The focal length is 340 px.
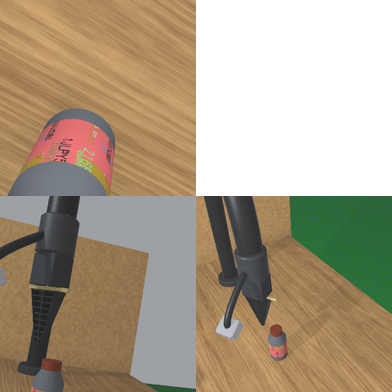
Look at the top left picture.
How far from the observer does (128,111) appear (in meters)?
0.206

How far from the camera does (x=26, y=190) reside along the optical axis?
0.142 m

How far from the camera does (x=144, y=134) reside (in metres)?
0.210

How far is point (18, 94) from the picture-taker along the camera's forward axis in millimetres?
209

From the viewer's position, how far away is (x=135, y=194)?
0.228 m

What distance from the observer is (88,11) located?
18.7 cm

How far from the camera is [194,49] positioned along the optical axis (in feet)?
0.617

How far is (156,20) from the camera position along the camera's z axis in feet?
0.606

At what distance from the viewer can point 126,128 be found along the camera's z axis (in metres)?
0.210
